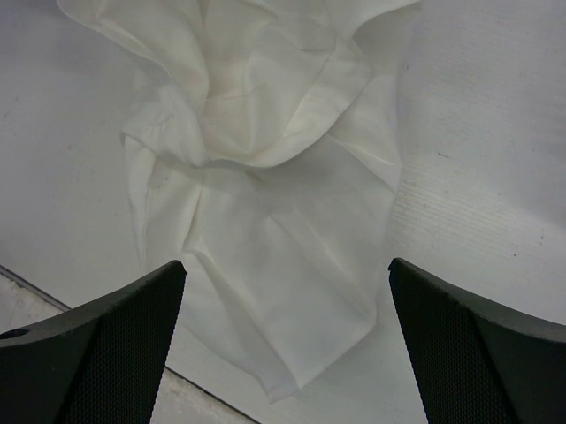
Seen from the camera, point (492, 291) lies at a depth of 268 millimeters.
Out of point (147, 201) and point (432, 353), the one further from the camera is point (147, 201).
The distance between the lens and point (313, 79) is 249 millimeters.
The distance between the lens and point (344, 298) is 277 millimeters.
distance from point (432, 353) to point (147, 201) is roughly 234 millimeters
From the viewpoint of this photo, point (221, 229) is 289 millimeters away.
